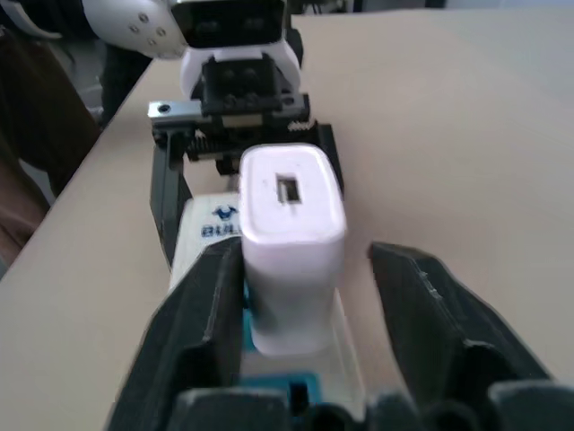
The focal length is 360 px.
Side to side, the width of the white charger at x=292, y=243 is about 2.5 centimetres.
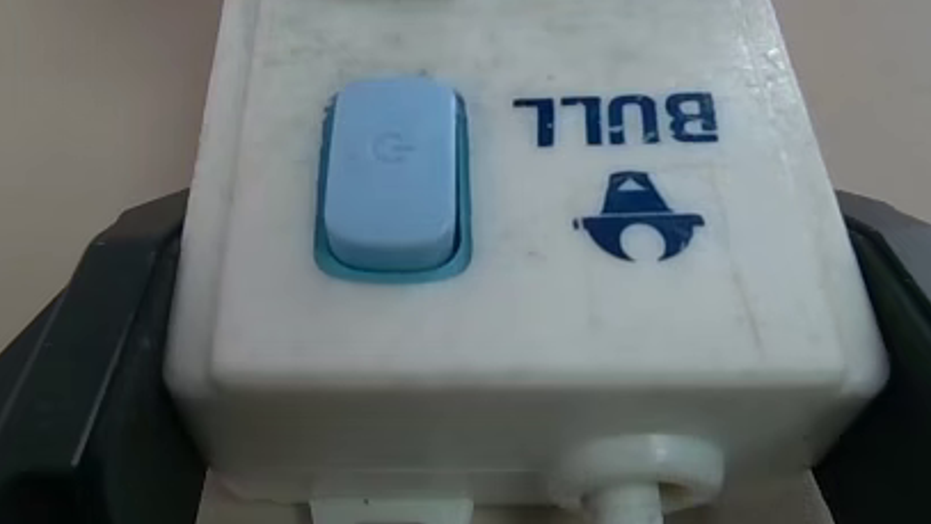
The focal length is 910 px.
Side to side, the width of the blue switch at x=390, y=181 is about 1.3 centimetres.
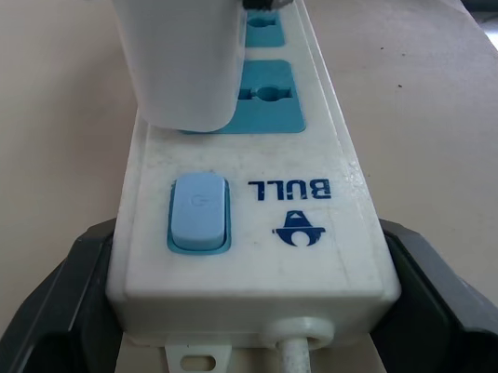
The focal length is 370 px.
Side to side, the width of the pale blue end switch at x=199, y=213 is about 1.1 centimetres.
